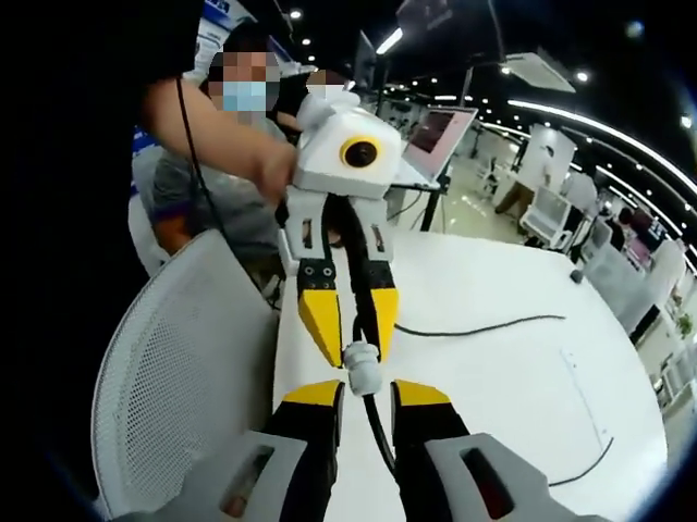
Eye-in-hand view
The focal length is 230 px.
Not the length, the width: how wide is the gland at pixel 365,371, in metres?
Approximately 0.020m.

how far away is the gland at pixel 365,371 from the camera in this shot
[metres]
Approximately 0.124m.

